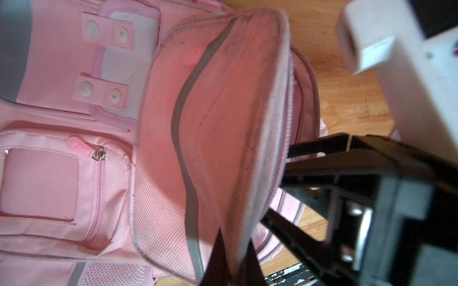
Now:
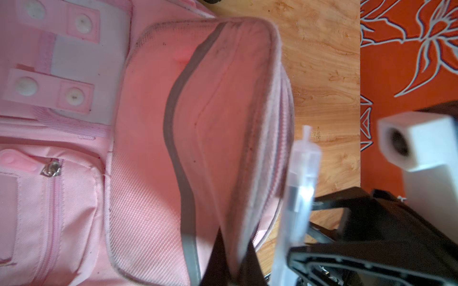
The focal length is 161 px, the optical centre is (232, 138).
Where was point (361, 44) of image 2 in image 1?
out of view
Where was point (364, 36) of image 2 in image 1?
out of view
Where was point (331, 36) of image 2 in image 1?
out of view
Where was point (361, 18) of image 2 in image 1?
out of view
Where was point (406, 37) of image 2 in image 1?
out of view
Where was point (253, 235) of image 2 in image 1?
moved
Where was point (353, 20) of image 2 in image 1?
out of view
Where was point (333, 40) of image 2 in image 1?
out of view
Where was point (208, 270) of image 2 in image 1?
on the gripper
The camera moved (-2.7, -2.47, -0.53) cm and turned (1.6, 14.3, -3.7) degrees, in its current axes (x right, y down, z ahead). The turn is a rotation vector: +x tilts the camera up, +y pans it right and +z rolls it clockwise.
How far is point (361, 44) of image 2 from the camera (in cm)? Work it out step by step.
In image 1: out of view, so can't triangulate
Depth by eye: about 60.1 cm
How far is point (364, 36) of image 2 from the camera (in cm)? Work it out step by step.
In image 1: out of view, so can't triangulate
Depth by eye: about 59.2 cm
